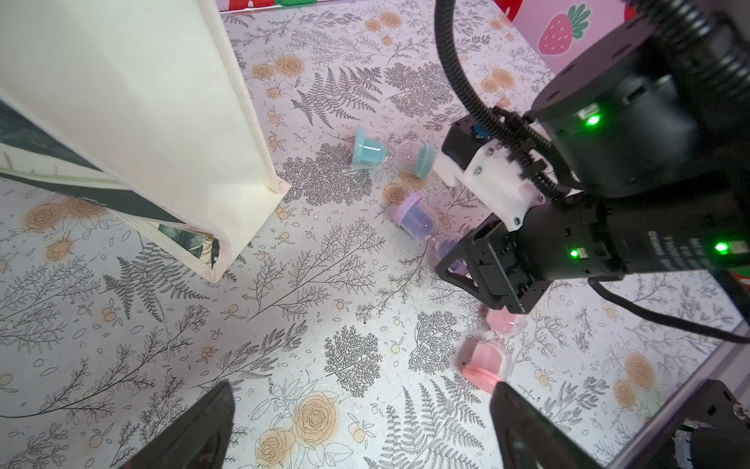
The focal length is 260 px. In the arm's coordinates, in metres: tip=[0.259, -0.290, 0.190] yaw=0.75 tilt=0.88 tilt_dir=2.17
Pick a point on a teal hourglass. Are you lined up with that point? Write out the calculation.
Teal hourglass: at (367, 148)
Spot straight below the gripper: (333, 372)
Error right in the picture ≈ 0.029 m
Error up in the picture ≈ 0.229 m
Picture right, in the arm's axes = (cos(yaw), sin(yaw)) = (cos(0.75), sin(0.75)) = (0.732, 0.682)
Picture up, in the arm's axes = (-sin(yaw), cos(yaw)) = (-0.682, 0.732)
Move = error right × picture right + error up × picture up = 0.029 × (0.732, 0.682) + 0.229 × (-0.682, 0.732) = (-0.135, 0.187) m
Goal = tip + move = (0.259, -0.290) + (-0.135, 0.187) = (0.124, -0.103) m
Length of the move = √((-0.135)² + 0.187²) = 0.231 m
Lined up (within 0.02 m)? 0.231 ≥ 0.02, so no
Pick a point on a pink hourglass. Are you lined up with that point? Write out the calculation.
Pink hourglass: at (493, 353)
Spot straight below the gripper: (333, 372)
Error right in the picture ≈ 0.158 m
Error up in the picture ≈ 0.015 m
Picture right, in the arm's axes = (cos(yaw), sin(yaw)) = (cos(0.75), sin(0.75)) = (0.732, 0.682)
Picture up, in the arm's axes = (-sin(yaw), cos(yaw)) = (-0.682, 0.732)
Move = error right × picture right + error up × picture up = 0.158 × (0.732, 0.682) + 0.015 × (-0.682, 0.732) = (0.105, 0.119) m
Goal = tip + move = (0.259, -0.290) + (0.105, 0.119) = (0.364, -0.171) m
Length of the move = √(0.105² + 0.119²) = 0.159 m
Lined up (within 0.02 m)? 0.159 ≥ 0.02, so no
